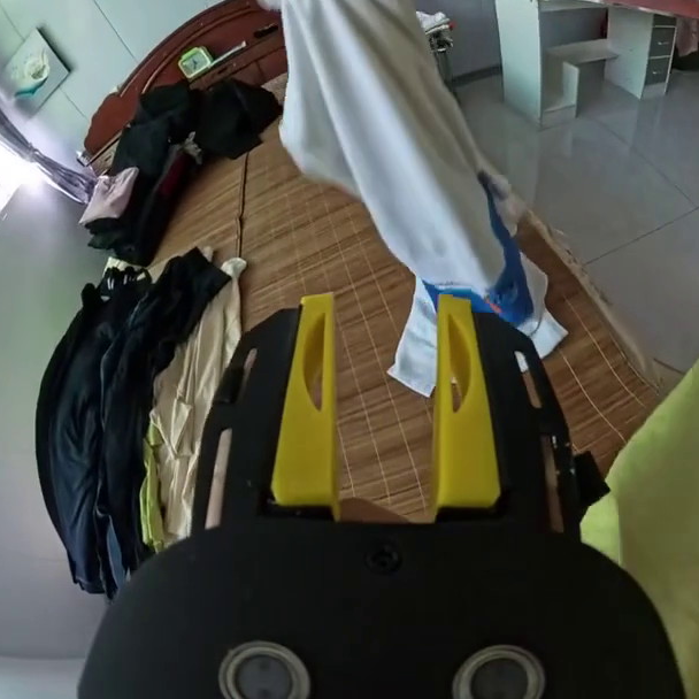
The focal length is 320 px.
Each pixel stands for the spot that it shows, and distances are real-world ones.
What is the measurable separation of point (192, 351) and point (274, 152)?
0.985 m

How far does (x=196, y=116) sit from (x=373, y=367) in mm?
1700

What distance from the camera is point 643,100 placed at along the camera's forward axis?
125.2 centimetres

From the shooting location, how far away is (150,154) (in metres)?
1.288

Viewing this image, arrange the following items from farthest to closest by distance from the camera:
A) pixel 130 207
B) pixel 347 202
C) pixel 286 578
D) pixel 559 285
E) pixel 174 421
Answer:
pixel 130 207 → pixel 347 202 → pixel 174 421 → pixel 559 285 → pixel 286 578

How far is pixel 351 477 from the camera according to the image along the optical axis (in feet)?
2.084

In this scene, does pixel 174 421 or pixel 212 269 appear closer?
pixel 174 421

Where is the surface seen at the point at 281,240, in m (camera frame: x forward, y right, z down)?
(0.990, -0.225, -0.343)

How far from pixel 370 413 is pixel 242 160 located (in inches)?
54.38

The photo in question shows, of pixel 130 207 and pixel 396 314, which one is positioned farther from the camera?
pixel 130 207

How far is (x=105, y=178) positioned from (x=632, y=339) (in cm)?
213.4

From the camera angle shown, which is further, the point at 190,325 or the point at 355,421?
the point at 190,325

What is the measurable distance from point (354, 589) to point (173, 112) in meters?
2.035

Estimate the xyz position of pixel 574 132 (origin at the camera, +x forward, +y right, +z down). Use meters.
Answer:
(1.385, 1.383, -1.315)

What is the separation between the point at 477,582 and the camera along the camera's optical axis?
0.046 metres

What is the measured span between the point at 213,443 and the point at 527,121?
2.394 m

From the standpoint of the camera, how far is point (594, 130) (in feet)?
4.374

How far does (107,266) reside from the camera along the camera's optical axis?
1.389 meters

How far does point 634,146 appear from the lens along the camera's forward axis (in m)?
1.193

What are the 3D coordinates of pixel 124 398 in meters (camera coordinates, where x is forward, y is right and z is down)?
(0.815, -0.647, 0.157)

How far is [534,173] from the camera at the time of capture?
54.73 inches

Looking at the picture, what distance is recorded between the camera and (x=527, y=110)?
4.933ft

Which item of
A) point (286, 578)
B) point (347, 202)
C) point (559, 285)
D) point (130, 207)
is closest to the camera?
point (286, 578)
